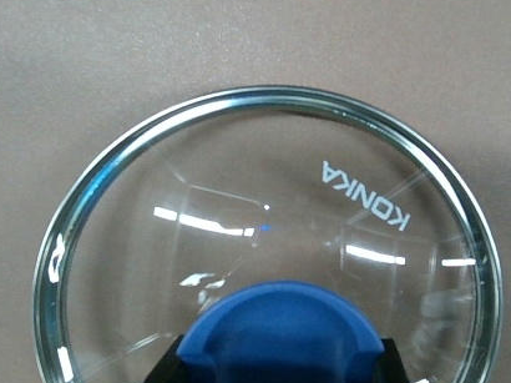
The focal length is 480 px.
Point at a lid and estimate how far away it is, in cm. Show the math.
Pixel: (238, 190)
Edge pixels: (41, 252), (493, 249)
Apparent size = √((493 − 41)² + (252 − 249)²) = 452 px
Actual size ≈ 15.6 cm
Distance from the camera = focal length × actual size ÷ apparent size = 480 × 15.6 ÷ 452 = 16.6 cm
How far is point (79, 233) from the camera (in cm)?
16.7
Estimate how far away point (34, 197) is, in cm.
19.3
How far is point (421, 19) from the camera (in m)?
0.186
